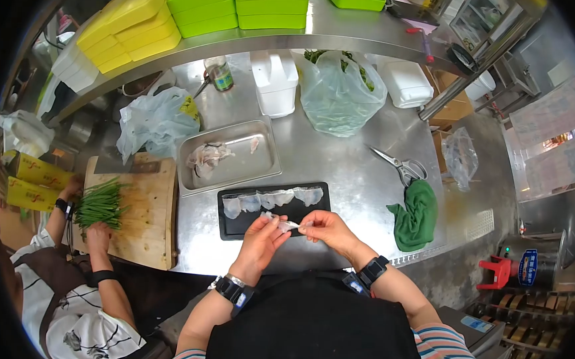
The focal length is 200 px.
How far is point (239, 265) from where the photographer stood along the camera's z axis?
0.363 m

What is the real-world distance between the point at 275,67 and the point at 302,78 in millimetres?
165

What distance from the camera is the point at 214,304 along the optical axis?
309 millimetres

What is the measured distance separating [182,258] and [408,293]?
1.799 feet

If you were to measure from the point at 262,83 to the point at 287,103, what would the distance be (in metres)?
0.133

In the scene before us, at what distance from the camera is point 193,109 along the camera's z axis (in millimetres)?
515

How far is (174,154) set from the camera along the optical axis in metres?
0.491

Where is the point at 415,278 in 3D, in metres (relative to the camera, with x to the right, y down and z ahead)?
(0.946, 0.743, 1.166)

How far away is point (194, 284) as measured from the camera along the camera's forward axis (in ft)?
1.810

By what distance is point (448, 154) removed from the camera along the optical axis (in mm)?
902

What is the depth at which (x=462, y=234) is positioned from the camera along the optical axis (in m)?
1.159

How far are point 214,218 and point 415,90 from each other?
689 mm

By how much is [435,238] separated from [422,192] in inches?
6.05

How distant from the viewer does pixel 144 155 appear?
50.2 cm

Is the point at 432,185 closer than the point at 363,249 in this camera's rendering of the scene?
No

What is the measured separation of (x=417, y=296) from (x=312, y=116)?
19.90 inches

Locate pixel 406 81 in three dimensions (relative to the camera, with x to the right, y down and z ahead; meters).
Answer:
(0.357, -0.304, 0.493)

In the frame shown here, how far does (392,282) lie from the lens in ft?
0.986

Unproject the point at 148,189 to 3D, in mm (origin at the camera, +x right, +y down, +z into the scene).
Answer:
(-406, 26, 492)

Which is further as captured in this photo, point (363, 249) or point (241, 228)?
point (241, 228)
